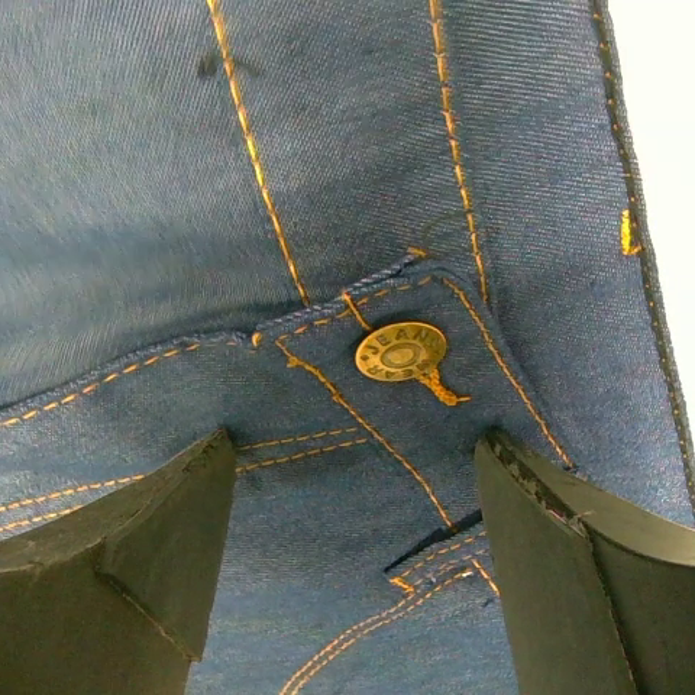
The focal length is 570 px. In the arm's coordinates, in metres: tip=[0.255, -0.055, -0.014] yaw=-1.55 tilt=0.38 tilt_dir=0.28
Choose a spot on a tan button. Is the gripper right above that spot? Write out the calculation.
Tan button: at (398, 352)
Going straight down, the gripper lands at: (355, 440)
Error right in the picture ≈ 0.011 m
Error up in the picture ≈ 0.030 m
Picture right, in the arm's axes = (cos(yaw), sin(yaw)) = (cos(-1.55), sin(-1.55)) = (0.021, -1.000)
Picture up, in the arm's axes = (-sin(yaw), cos(yaw)) = (1.000, 0.021)
Move = error right × picture right + error up × picture up = 0.011 × (0.021, -1.000) + 0.030 × (1.000, 0.021) = (0.030, -0.010) m
New position = tip + move = (0.255, -0.055) + (0.030, -0.010) = (0.285, -0.065) m
Length of the move = √(0.030² + (-0.010)²) = 0.032 m
Lined up (within 0.02 m)? 0.032 ≥ 0.02, so no
